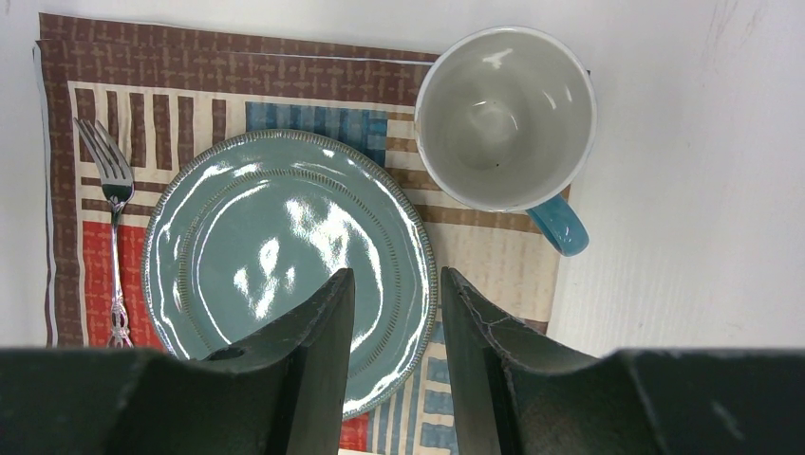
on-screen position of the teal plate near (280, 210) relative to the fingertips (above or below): above
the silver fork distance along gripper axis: 6.4 inches
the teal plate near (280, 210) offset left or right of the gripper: 3.4 inches to the left
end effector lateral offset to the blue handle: 3.1 inches to the right
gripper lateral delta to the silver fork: 8.8 inches to the left
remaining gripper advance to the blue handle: 2.0 inches
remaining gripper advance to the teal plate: 4.6 inches
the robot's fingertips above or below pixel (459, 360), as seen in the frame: above
